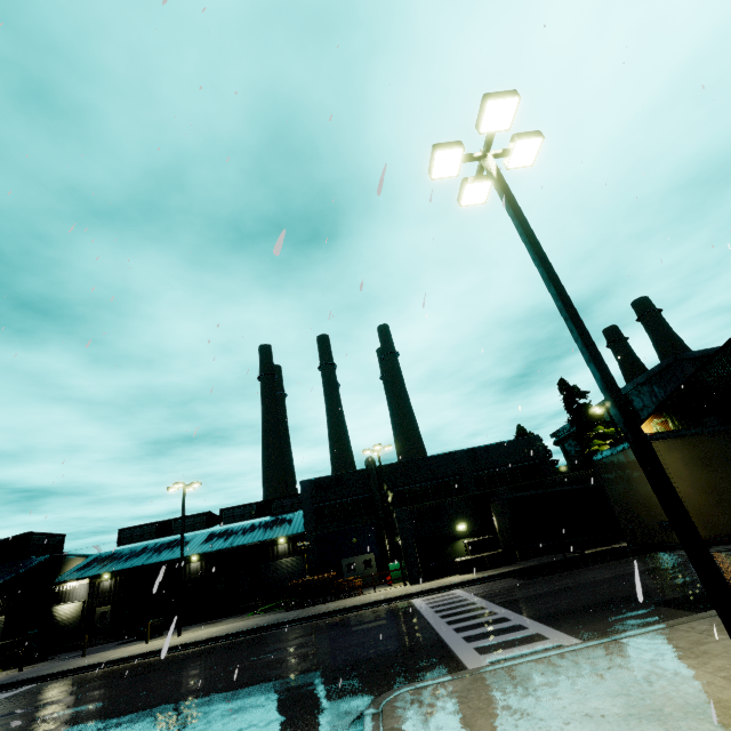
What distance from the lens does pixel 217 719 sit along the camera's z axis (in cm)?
879

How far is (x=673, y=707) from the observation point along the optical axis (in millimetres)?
4871

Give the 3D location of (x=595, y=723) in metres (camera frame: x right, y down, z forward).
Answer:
(3.07, 4.78, 4.88)

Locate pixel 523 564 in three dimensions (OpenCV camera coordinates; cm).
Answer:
(1016, 1281, 2348)

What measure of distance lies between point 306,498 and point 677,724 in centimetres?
3354

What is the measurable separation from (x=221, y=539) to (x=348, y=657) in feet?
101

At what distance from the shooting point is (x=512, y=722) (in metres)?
5.34

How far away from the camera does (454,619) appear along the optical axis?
45.3 feet

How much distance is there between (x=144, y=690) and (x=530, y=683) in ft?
46.0

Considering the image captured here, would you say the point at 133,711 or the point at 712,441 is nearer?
the point at 712,441

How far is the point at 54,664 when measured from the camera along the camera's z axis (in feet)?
77.9

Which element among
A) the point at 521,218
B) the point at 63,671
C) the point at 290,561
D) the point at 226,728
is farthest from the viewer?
the point at 290,561

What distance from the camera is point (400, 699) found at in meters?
6.96

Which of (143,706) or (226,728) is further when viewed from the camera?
(143,706)

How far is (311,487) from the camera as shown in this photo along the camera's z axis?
36188mm

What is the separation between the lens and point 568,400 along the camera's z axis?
34781 mm

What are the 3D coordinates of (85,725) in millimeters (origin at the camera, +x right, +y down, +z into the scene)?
(-8008, 10291, 10438)

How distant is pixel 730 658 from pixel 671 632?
1.77 metres

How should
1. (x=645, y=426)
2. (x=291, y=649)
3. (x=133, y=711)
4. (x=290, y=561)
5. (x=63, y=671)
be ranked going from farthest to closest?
(x=290, y=561), (x=645, y=426), (x=63, y=671), (x=291, y=649), (x=133, y=711)

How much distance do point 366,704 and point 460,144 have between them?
1209cm

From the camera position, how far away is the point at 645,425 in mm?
29000

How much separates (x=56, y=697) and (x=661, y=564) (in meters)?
26.0

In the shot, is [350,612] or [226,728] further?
[350,612]
